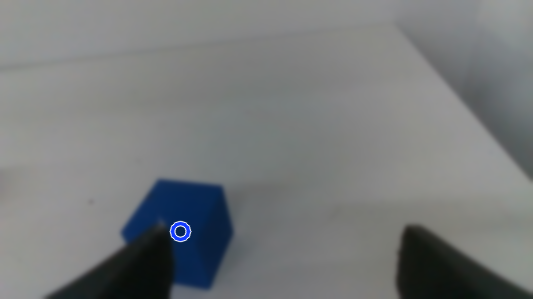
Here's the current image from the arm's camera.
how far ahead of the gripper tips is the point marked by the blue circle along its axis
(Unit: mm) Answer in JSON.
{"estimate_mm": 93}
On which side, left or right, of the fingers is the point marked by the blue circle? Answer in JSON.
{"estimate": "left"}
